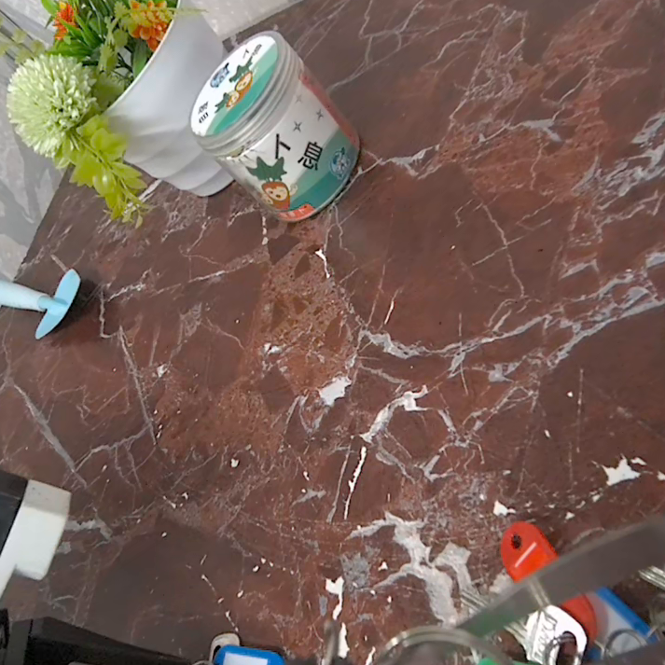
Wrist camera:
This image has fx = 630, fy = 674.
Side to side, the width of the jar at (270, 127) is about 3 inches.
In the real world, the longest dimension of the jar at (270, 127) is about 4 inches.
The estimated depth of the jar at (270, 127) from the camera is 15 inches.
